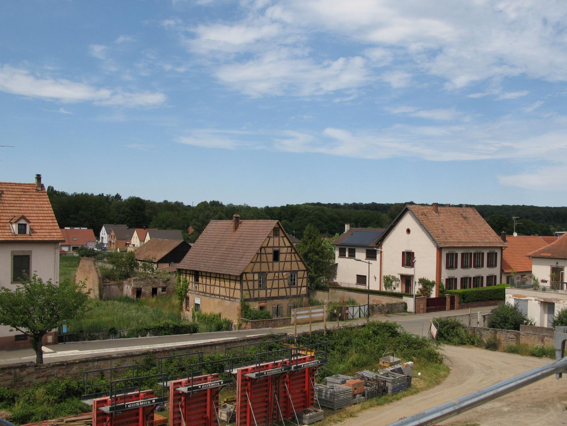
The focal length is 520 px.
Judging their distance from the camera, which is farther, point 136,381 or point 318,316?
point 318,316

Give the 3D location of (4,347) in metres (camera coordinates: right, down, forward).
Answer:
(-13.95, 6.70, 26.14)

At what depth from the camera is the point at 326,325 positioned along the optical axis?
110 ft

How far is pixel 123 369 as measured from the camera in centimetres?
2116

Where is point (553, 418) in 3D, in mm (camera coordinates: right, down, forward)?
(9615, 7292, 18529)

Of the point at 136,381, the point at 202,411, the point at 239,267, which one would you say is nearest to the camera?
the point at 202,411

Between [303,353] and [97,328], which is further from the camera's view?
[97,328]

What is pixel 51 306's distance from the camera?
20.9 metres

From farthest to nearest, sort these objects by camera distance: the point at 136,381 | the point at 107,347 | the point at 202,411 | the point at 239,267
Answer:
1. the point at 239,267
2. the point at 107,347
3. the point at 136,381
4. the point at 202,411

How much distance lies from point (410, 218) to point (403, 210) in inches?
44.3

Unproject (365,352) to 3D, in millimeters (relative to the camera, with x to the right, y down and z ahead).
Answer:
(4204, 7165, 26911)

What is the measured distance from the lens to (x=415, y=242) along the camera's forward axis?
145 feet

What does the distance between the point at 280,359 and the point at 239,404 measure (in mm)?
3572

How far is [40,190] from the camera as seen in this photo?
2980cm

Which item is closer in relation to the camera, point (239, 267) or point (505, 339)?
point (505, 339)

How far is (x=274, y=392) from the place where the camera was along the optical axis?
1821cm

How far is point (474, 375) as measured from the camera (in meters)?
24.1

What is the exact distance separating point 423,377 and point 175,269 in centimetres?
3225

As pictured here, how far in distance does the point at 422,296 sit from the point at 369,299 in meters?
4.54

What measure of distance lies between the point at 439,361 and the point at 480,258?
2081cm

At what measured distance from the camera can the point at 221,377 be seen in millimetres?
18316

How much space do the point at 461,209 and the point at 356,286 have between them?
12.2 meters

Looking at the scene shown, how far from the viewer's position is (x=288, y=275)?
38.3 meters
